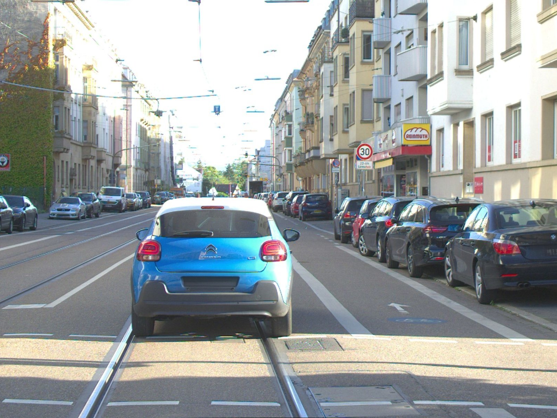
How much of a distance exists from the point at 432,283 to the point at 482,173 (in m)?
18.7

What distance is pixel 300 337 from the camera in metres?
12.1

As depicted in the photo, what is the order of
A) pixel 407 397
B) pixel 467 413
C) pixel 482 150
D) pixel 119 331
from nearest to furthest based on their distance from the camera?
pixel 467 413 < pixel 407 397 < pixel 119 331 < pixel 482 150

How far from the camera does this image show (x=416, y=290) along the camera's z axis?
1944cm

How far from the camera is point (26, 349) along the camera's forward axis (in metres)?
11.4

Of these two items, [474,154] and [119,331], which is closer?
[119,331]

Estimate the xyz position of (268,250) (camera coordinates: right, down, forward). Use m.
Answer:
(-0.10, 0.41, 11.82)

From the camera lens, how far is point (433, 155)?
160 feet

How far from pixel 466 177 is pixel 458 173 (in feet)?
5.10

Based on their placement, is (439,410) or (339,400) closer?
(439,410)

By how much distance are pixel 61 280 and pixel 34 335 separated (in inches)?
332

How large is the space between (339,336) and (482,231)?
20.0 feet

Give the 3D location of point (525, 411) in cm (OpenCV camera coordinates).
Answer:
(177, 144, 857)

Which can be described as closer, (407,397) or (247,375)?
(407,397)

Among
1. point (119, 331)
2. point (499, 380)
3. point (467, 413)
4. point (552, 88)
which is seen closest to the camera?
point (467, 413)

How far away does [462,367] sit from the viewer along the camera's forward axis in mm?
10710

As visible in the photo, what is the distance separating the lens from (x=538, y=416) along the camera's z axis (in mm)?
8343

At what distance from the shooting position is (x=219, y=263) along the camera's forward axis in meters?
11.7

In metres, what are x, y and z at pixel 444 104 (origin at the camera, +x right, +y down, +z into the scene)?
(5.61, -3.52, 40.46)

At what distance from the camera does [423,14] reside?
4925 cm

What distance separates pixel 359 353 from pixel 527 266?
5551mm

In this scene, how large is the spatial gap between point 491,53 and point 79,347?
26996mm

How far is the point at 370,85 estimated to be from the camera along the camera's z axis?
211 ft
